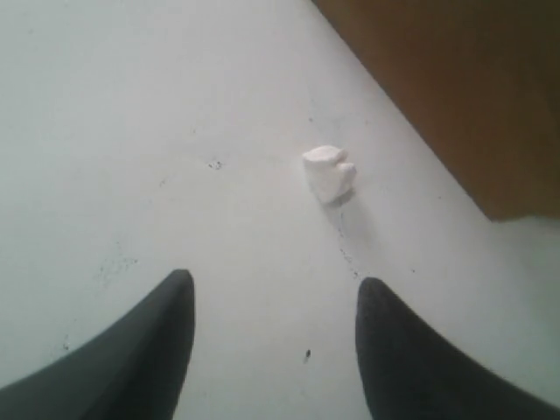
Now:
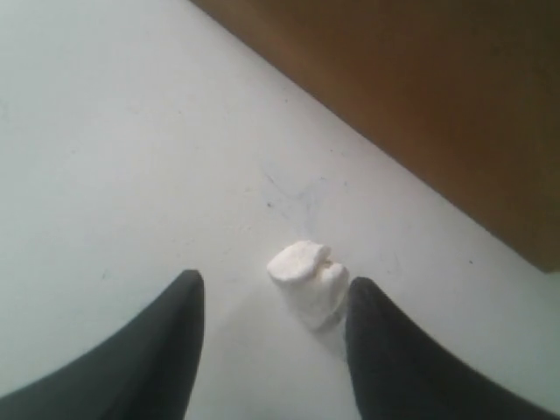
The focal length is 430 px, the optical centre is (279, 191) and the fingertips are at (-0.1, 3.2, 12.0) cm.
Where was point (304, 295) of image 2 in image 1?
[323, 176]
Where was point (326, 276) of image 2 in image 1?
[342, 167]
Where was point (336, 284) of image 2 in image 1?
[347, 176]
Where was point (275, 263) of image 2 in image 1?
[308, 153]
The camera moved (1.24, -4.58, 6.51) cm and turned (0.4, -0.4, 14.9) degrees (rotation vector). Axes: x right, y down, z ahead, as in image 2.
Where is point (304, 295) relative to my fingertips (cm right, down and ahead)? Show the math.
Same point in image 1: (323, 176)
Lens distortion: small
Corrected for the turn = (323, 176) rotated by (-0.4, 0.4, -14.9) degrees = (321, 168)
Parallax in y = 168 − 295 = -127 px
Pixels from centre = 168 − 191 = -23 px
Depth = (focal length × move down − pixels from centre × move ahead) / parallax = (430 × (-4.58) − (-23) × 6.51) / (-127) = (-1969.4 − (-149.73)) / (-127) = -1819.67 / (-127) = 14.3 cm
Right of the camera = (x − centre x) × depth / focal length = (304 − 279) × 14.3 / 430 = 0.8 cm
Down from the camera = (y − centre y) × depth / focal length = (295 − 191) × 14.3 / 430 = 3.5 cm
Offset = (right, down, depth) − fingertips = (0.8, 3.5, 14.3) − (-0.1, 3.2, 12.0) = (0.9, 0.3, 2.3) cm
Between the fingers? no
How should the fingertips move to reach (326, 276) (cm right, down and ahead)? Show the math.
Same point in image 1: (342, 167)
Lens distortion: small
Corrected for the turn = (342, 167) rotated by (-0.4, 0.4, -14.9) degrees = (337, 154)
Parallax in y = 154 − 276 = -122 px
Pixels from centre = 154 − 191 = -37 px
Depth = (focal length × move down − pixels from centre × move ahead) / parallax = (430 × (-4.58) − (-37) × 6.51) / (-122) = (-1969.4 − (-240.87)) / (-122) = -1728.53 / (-122) = 14.2 cm
Right of the camera = (x − centre x) × depth / focal length = (326 − 279) × 14.2 / 430 = 1.6 cm
Down from the camera = (y − centre y) × depth / focal length = (276 − 191) × 14.2 / 430 = 2.8 cm
Offset = (right, down, depth) − fingertips = (1.6, 2.8, 14.2) − (-0.1, 3.2, 12.0) = (1.7, -0.4, 2.2) cm
Between the fingers? no
